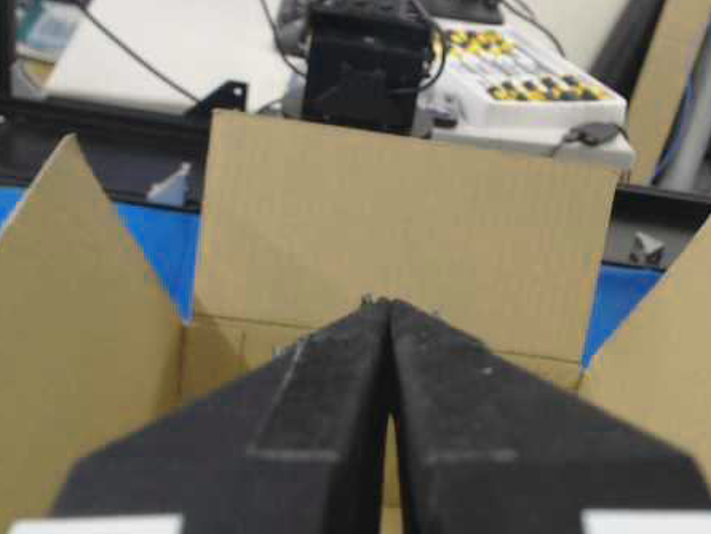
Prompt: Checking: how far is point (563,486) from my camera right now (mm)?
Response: 89 mm

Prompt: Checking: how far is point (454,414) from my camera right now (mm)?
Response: 106 mm

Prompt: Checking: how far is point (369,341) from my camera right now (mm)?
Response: 134 mm

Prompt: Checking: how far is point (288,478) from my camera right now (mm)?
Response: 94 mm

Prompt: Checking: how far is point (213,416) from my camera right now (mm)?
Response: 109 mm

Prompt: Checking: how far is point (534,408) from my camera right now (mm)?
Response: 108 mm

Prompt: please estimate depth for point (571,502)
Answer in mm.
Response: 86 mm

